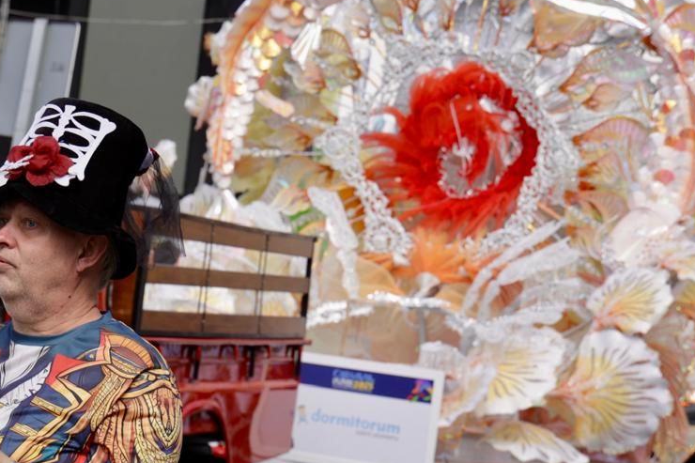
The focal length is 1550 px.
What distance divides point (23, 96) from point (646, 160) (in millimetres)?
4621

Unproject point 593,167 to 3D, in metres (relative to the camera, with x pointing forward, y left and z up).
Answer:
(11.45, -1.78, 0.46)

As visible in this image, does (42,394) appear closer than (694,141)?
Yes

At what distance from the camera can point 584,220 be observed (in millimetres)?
11443

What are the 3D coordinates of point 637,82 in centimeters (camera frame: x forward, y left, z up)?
(1133, -207, 106)

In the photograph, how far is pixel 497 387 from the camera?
10175mm

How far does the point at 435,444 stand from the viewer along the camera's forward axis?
360 inches

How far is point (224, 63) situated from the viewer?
478 inches

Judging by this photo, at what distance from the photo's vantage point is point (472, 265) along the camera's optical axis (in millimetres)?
11258

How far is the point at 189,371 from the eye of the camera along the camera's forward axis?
741 cm

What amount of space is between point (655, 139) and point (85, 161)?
9.56 metres

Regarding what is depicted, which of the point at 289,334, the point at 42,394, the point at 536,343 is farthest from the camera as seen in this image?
the point at 536,343

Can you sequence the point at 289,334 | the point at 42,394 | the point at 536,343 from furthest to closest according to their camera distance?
the point at 536,343, the point at 289,334, the point at 42,394

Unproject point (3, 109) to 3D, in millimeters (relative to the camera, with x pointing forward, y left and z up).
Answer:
(9388, 2098, 746)

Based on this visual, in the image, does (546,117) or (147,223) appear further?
(546,117)

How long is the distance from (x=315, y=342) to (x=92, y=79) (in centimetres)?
1566

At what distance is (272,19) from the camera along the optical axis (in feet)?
39.3

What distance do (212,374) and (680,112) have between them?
536 cm

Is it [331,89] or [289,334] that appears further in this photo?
[331,89]

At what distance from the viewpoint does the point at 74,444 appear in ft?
8.24

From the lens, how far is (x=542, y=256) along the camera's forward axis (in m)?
11.0

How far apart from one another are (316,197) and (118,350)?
8.80 meters

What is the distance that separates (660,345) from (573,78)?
2072 millimetres
